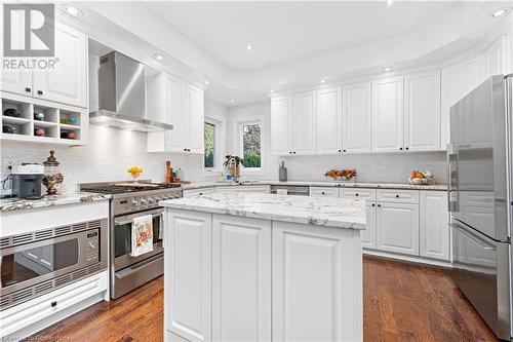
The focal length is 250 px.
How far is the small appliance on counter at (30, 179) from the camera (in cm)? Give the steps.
Opposite edges: (28, 164), (28, 199)
Real span ≈ 28.2 cm
Apparent span = 199 − 164 = 35 px
Distance = focal length × real span ÷ apparent span = 250 × 28.2 ÷ 35 = 201.4 cm
